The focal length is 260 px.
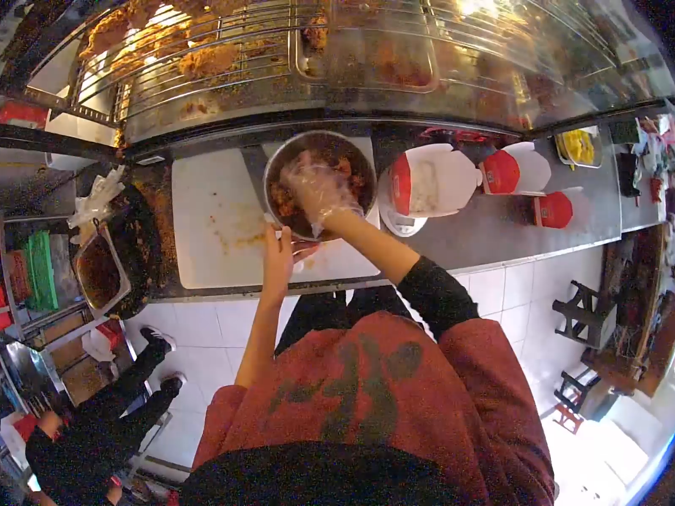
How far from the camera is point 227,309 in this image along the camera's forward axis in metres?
1.414

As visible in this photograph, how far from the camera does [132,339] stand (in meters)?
1.222

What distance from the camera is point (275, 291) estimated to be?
1.238ft

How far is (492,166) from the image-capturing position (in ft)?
1.505

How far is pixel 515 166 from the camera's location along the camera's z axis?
41.1 cm

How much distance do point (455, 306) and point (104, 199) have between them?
28.09 inches

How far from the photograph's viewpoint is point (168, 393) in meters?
1.292

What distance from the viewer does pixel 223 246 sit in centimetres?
50.4

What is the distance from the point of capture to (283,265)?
0.396 m

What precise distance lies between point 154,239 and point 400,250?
50.2 cm

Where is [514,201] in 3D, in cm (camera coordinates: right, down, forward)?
(45.6, -12.8, 54.3)

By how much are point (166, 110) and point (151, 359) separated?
1612 mm

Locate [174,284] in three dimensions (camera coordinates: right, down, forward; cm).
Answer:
(-37.1, 7.3, 50.3)

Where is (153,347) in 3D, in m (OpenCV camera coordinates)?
(-1.180, 0.618, 1.276)

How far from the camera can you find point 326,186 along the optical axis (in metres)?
0.402

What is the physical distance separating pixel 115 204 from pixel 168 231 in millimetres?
157

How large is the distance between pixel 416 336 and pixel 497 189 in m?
0.402
